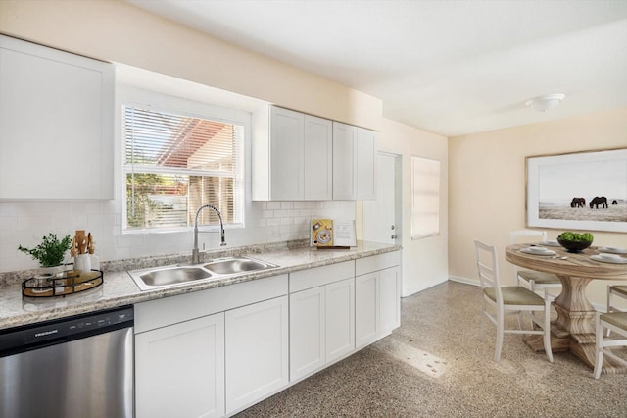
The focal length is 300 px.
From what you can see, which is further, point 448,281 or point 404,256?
point 448,281

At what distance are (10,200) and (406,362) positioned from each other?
3.01 metres

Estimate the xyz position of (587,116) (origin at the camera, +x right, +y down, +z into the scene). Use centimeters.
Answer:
(359, -122, 395)

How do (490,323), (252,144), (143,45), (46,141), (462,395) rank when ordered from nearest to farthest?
(46,141), (143,45), (462,395), (252,144), (490,323)

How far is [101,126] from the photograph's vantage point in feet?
5.69

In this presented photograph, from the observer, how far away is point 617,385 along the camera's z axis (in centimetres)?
233

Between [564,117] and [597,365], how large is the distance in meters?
3.20

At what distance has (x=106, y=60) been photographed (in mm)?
1747

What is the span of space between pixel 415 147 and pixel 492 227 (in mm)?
1786

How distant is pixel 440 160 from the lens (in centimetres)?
516

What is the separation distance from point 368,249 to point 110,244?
6.84 feet

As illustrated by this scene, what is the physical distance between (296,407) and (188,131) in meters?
2.24

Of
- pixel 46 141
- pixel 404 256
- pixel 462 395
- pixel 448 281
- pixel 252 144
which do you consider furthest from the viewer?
pixel 448 281

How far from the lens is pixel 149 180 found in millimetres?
2281

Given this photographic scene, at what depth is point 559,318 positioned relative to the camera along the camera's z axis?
302 cm

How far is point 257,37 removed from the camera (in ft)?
7.12

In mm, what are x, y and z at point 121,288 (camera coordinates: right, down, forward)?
(-1044, 435, 1639)

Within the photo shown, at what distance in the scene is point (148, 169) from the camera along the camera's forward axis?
227 centimetres

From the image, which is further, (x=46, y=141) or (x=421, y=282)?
(x=421, y=282)

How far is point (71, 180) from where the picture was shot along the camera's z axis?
1657mm

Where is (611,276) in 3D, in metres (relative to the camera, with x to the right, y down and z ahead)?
(2.27, 0.51, 2.29)

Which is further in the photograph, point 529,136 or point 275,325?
point 529,136

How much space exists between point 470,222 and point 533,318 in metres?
2.38
